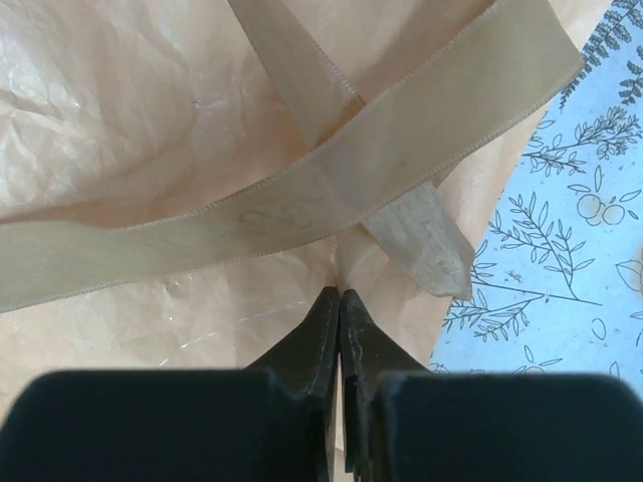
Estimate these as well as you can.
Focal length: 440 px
Measured in 3D, the distance from the spot at pixel column 541, row 134 to the spot at pixel column 479, row 264 is 5.4 cm.
When the spot at pixel column 496, row 107 and the spot at pixel column 111, row 263 are compared by distance to the camera, the closer is the spot at pixel column 496, row 107.
The 3D distance between the spot at pixel column 157, row 298 and the spot at pixel column 111, row 263 comes to 2.1 cm.
Between the spot at pixel column 275, row 29 and the spot at pixel column 479, row 264, the greater distance from the camera belongs to the spot at pixel column 479, row 264.
Going straight from the spot at pixel column 496, row 107 to the spot at pixel column 434, row 195 covers 3.2 cm.
